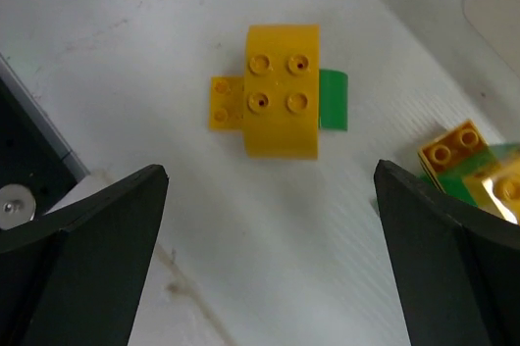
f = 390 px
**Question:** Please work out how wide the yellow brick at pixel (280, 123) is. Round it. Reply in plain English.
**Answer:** The yellow brick at pixel (280, 123): about 3 cm.

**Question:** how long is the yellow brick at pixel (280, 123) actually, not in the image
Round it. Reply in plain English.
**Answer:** It measures roughly 6 cm.

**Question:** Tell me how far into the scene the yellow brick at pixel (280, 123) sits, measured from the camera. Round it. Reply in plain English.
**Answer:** Somewhere near 16 cm.

